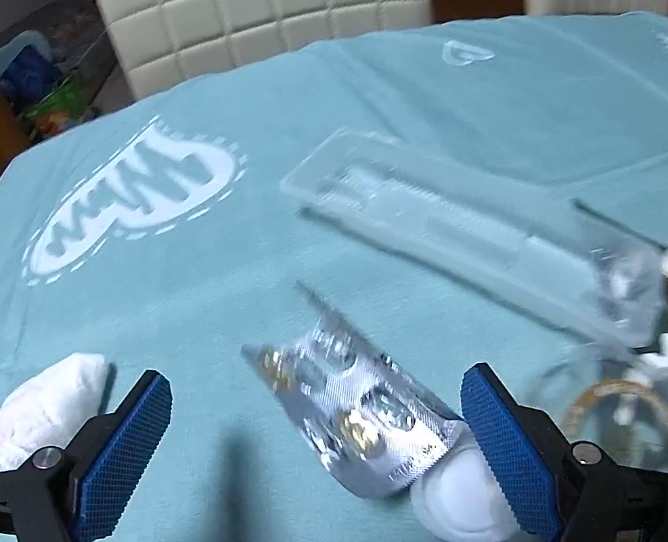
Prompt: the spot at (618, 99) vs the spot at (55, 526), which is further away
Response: The spot at (618, 99)

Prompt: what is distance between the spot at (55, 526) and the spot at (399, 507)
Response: 10.2 centimeters

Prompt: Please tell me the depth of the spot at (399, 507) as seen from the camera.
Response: 11.7 centimeters

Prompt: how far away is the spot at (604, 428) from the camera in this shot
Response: 11.8 centimeters

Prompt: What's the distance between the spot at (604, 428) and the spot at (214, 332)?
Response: 16.0 centimeters

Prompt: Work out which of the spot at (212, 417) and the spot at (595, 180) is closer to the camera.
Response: The spot at (212, 417)

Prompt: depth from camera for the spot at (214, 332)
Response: 17.2 centimeters

